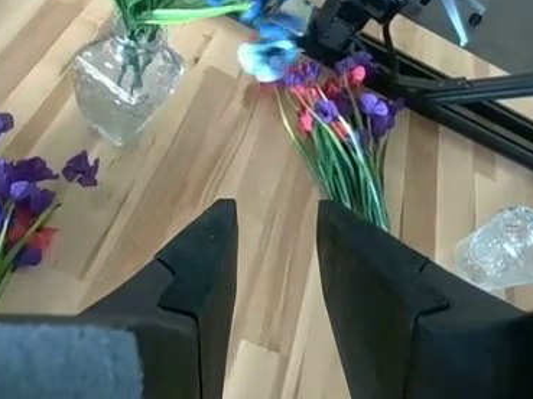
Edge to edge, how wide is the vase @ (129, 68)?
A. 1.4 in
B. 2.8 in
B
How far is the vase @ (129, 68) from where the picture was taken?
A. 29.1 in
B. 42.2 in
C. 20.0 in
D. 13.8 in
D
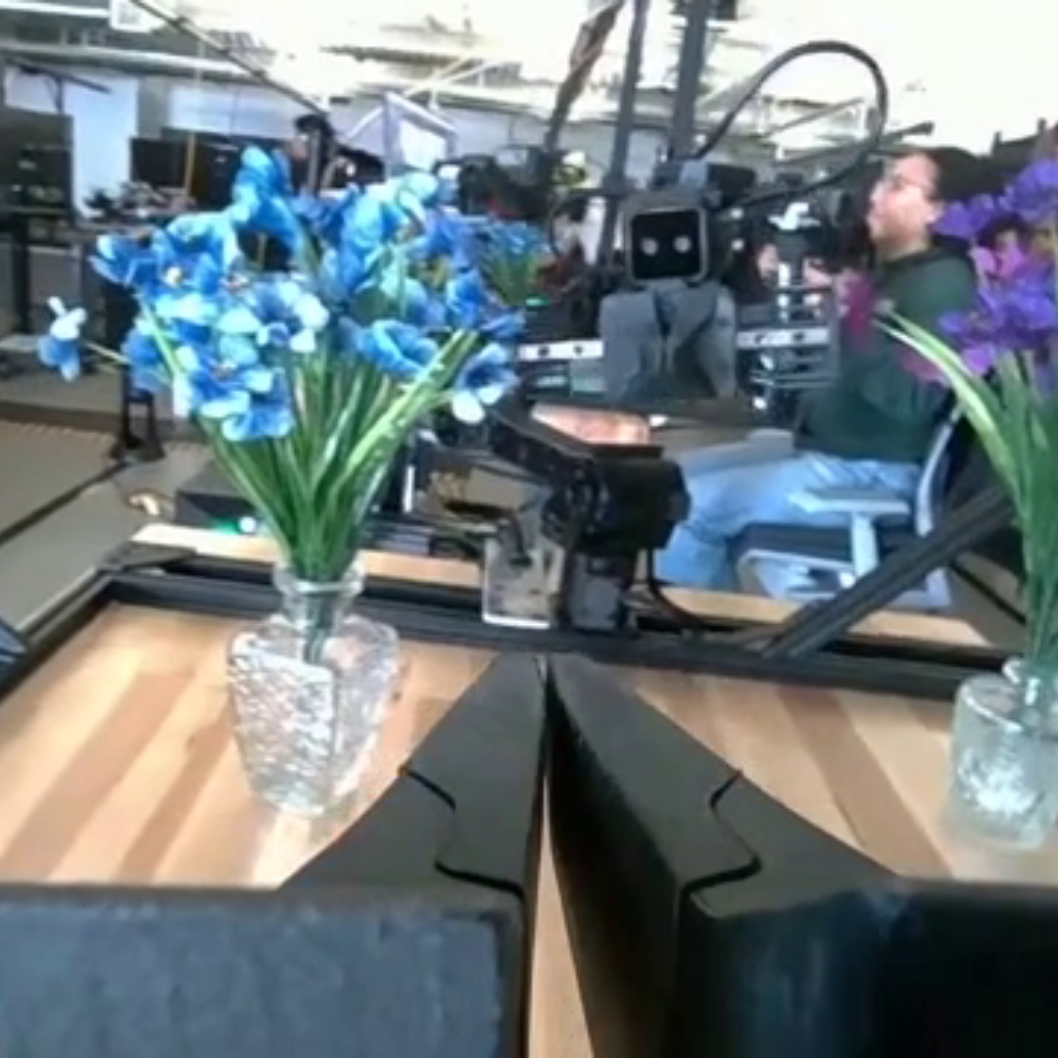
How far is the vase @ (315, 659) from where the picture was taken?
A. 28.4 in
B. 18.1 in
B
